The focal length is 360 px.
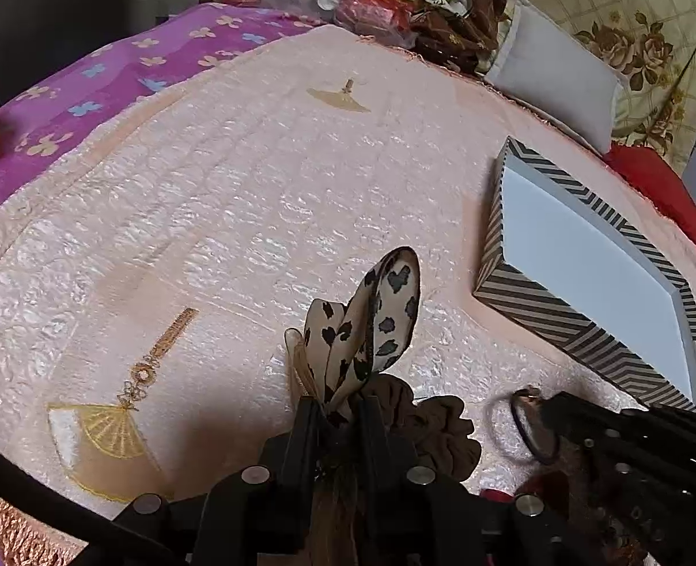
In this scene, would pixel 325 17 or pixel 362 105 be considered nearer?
pixel 362 105

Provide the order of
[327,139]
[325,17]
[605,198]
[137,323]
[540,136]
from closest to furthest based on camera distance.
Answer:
1. [137,323]
2. [327,139]
3. [605,198]
4. [540,136]
5. [325,17]

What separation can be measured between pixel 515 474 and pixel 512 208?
23.7cm

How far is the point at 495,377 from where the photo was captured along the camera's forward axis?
0.191 metres

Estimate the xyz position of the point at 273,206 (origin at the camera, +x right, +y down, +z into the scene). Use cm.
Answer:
(-4.9, -5.1, 22.8)

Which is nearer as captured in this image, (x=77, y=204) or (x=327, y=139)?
(x=77, y=204)

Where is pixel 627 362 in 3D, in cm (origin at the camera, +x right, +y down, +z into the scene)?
(20.2, 5.1, 19.2)

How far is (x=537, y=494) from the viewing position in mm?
152

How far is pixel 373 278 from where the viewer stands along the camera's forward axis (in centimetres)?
11.2

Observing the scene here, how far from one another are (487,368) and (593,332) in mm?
83

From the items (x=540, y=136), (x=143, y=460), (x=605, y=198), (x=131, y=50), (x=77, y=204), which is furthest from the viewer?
(x=540, y=136)

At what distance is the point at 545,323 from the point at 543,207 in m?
0.181

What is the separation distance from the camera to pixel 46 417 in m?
0.111

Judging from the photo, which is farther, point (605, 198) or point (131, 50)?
point (605, 198)

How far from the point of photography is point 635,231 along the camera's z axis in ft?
1.064

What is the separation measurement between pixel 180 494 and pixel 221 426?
0.037 metres

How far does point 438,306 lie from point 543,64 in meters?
0.912

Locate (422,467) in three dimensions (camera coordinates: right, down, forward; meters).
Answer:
(0.019, 0.045, 0.077)

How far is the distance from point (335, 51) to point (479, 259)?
1.377 feet

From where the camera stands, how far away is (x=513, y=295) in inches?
8.08

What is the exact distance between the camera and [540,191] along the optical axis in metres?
0.350

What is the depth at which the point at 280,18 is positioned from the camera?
1.833 feet

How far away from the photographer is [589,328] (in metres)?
0.191
